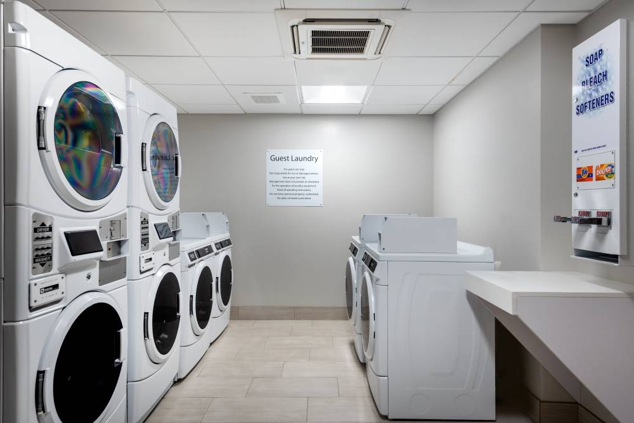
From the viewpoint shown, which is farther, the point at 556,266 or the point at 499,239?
the point at 499,239

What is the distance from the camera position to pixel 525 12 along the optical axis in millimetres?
2082

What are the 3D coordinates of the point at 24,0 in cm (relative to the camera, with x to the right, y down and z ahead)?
(-153, -110, 199)

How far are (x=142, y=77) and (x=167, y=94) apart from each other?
1.51 feet

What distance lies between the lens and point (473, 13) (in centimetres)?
208

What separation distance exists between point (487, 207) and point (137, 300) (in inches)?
97.1

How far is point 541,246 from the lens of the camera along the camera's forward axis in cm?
221

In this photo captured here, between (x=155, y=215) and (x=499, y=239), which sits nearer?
(x=155, y=215)

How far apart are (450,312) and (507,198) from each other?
95 cm

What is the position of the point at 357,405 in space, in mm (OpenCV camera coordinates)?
(253, 1218, 2383)

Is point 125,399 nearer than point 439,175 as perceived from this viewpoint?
Yes

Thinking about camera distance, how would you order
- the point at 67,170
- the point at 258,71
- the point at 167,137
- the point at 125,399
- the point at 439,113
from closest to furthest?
the point at 67,170, the point at 125,399, the point at 167,137, the point at 258,71, the point at 439,113

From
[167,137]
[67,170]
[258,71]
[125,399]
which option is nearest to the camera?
[67,170]

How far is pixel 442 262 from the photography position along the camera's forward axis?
2186 mm

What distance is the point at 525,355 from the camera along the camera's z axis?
7.85 feet

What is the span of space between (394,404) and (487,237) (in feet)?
4.66

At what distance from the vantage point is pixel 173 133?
2.49 m

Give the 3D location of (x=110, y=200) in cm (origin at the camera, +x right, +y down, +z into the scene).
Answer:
(-94, -5, 174)

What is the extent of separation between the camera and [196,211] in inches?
171

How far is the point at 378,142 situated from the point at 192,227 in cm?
220

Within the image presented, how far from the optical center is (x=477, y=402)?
2.16 m

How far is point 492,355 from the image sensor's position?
2.17 metres

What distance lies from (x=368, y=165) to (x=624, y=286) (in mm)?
2791
